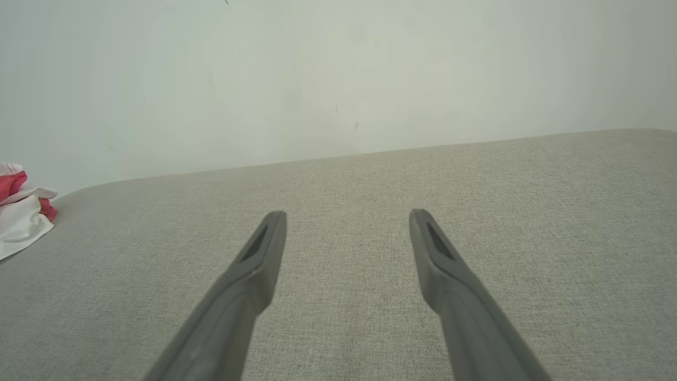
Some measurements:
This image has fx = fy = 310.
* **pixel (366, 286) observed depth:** 0.228 meters
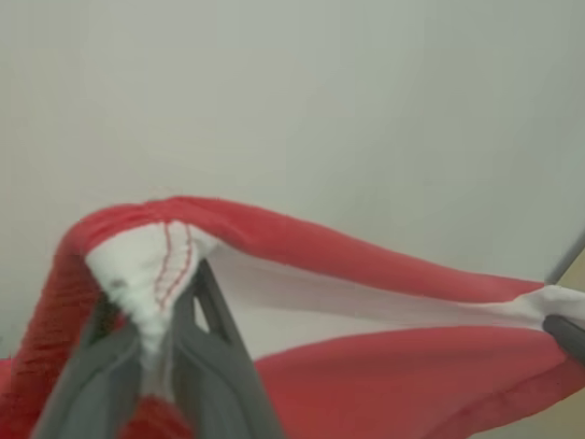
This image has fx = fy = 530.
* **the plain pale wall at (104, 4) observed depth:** 0.363 meters
